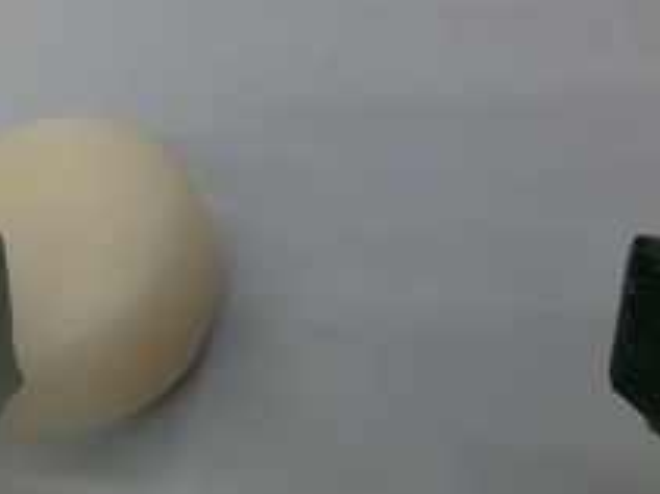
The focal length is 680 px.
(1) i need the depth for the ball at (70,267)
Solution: 5.2 inches.
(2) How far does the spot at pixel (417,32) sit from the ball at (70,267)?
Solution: 4.9 inches.
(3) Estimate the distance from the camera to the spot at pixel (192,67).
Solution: 8.0 inches.
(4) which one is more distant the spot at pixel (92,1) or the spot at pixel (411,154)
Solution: The spot at pixel (92,1).
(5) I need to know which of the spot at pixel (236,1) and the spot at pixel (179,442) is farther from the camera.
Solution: The spot at pixel (236,1).
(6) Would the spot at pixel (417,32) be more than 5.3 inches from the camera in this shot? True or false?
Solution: True.
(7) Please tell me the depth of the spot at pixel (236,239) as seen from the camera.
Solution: 6.8 inches.
